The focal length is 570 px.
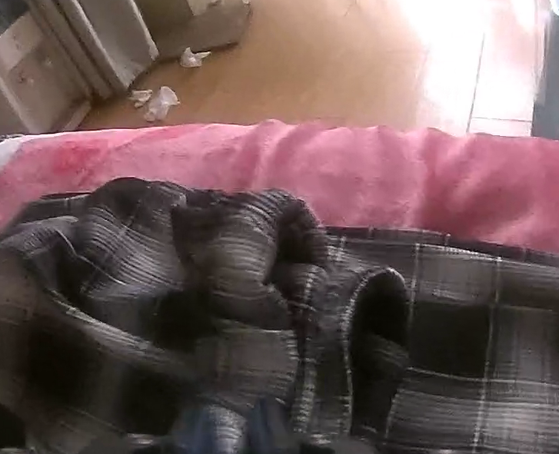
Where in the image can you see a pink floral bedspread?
(405, 176)

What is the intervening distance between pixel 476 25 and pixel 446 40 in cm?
10.7

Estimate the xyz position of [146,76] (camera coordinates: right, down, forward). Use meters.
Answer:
(-0.397, -0.468, 1.692)

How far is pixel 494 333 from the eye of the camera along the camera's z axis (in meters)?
0.197

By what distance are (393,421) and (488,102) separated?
1.099m

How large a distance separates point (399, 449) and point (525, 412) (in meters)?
0.046

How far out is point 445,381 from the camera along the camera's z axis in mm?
191

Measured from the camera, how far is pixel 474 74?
4.041 feet

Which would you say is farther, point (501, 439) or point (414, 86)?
point (414, 86)

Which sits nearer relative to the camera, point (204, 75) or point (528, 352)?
point (528, 352)

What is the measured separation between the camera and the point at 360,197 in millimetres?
273

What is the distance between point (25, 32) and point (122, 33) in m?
0.313

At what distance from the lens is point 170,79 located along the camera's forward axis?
63.91 inches

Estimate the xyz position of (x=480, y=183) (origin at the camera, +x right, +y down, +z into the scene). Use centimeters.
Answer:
(9.4, -2.2, 26.0)

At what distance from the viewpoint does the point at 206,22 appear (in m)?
1.808

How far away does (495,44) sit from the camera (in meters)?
1.298

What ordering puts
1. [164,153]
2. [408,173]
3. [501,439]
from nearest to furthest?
1. [501,439]
2. [408,173]
3. [164,153]

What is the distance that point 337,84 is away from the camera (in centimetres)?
134.4
